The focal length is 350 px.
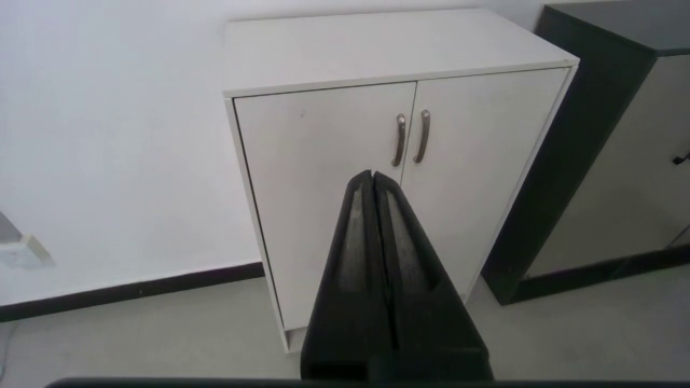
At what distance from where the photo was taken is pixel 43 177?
810 millimetres

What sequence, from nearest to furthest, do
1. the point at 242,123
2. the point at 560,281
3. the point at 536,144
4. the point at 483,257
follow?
the point at 242,123 < the point at 536,144 < the point at 483,257 < the point at 560,281

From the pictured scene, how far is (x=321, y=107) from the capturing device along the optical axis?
49.8cm

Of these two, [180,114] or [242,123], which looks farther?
[180,114]

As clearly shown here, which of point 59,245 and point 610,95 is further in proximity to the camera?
point 59,245

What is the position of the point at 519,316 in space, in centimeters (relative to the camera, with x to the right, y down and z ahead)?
(57.6, 38.9, 115.5)

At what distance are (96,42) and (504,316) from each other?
1.30 metres

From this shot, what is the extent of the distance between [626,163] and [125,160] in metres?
1.15

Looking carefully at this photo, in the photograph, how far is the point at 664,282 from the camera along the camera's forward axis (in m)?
1.26

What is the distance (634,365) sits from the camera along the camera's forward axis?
41.91 inches

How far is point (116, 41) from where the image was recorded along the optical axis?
66.4 centimetres

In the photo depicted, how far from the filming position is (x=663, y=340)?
1122mm

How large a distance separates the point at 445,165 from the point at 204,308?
896mm

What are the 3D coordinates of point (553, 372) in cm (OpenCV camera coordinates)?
(62.5, 52.0, 104.4)

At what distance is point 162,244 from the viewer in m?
1.03

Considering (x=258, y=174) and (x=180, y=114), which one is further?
(x=180, y=114)

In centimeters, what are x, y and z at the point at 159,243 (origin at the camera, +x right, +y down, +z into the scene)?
(-53.4, 13.1, 102.0)

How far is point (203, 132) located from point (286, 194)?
0.36 meters

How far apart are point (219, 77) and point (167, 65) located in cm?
10.0

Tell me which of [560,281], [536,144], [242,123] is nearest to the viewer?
[242,123]

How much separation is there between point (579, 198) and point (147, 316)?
4.142 ft

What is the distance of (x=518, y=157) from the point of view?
687mm

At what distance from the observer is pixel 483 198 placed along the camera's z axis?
2.453 ft
